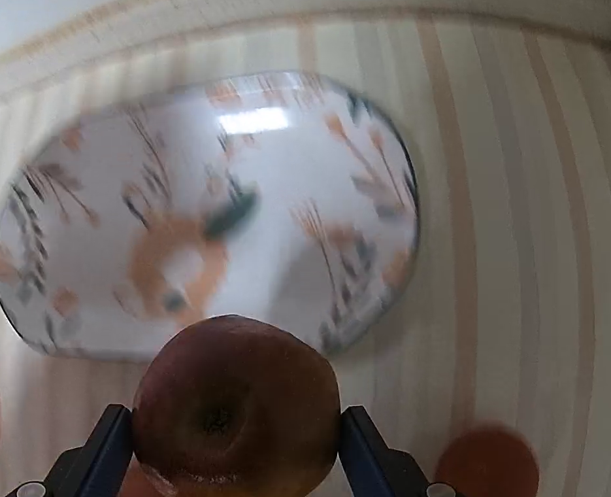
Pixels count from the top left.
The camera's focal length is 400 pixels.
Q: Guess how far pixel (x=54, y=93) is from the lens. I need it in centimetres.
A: Roughly 28.7 centimetres.
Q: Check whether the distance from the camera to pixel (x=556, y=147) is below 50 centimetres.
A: Yes
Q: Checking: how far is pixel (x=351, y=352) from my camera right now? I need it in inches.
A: 8.3 inches or so.
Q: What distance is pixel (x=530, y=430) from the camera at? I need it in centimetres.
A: About 18.7 centimetres from the camera.
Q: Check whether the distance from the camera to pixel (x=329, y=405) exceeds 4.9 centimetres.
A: Yes
